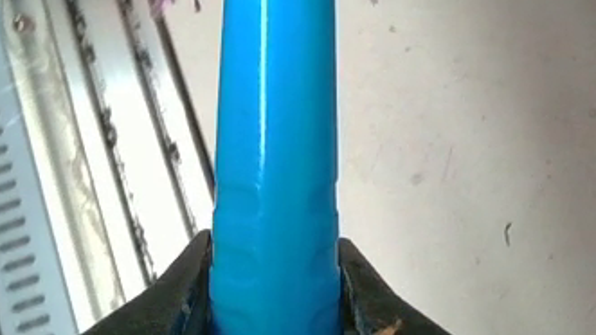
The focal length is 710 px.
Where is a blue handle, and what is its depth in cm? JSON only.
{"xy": [276, 283], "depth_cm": 10.5}
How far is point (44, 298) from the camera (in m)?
0.377
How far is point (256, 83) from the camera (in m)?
0.113
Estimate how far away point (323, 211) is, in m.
0.111
